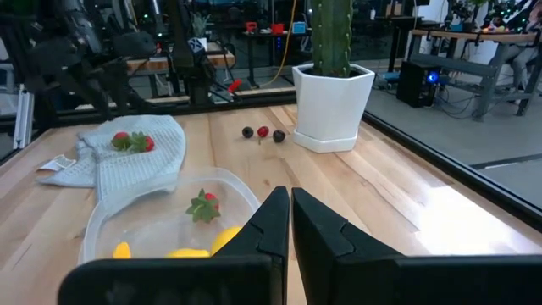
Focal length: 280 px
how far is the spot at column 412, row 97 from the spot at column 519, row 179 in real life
5.0 ft
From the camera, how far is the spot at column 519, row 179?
6.0 ft
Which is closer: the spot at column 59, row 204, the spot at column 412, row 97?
the spot at column 59, row 204
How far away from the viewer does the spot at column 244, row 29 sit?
11.6 ft
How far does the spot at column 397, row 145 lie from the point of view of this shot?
1.6 ft
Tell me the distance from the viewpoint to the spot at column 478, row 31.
8.7 ft
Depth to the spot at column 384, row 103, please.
10.4 ft
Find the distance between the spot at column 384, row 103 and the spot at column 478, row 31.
3.5 ft
